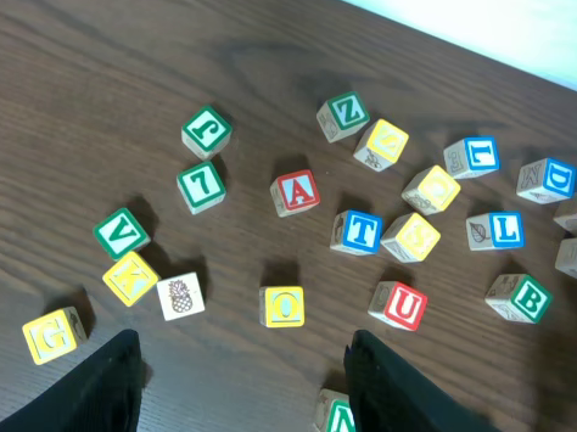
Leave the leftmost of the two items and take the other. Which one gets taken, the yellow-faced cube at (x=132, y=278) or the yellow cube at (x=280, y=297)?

the yellow cube

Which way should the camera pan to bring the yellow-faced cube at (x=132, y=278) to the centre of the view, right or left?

left

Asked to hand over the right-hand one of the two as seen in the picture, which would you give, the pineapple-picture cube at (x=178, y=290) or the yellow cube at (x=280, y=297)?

the yellow cube

